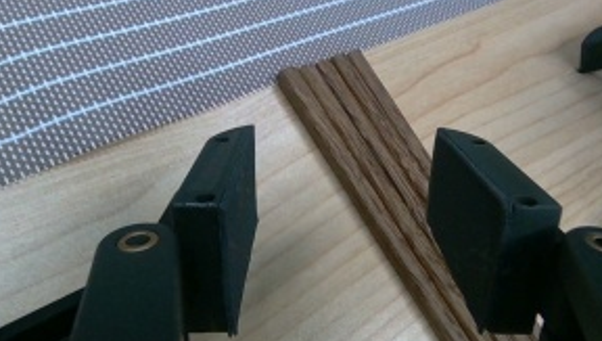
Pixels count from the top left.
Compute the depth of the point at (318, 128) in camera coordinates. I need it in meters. Somewhere near 0.15 m.
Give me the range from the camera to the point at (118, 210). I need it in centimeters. Maybe 13 cm.
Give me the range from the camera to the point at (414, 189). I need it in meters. Its depth is about 0.16 m.
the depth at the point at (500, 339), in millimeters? The depth is 142 mm.
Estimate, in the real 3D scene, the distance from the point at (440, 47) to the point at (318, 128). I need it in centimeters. About 8 cm, straight-line.
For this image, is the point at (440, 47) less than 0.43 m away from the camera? Yes
